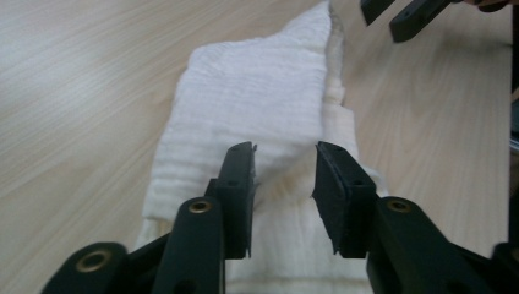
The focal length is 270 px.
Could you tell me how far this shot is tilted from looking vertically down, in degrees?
36

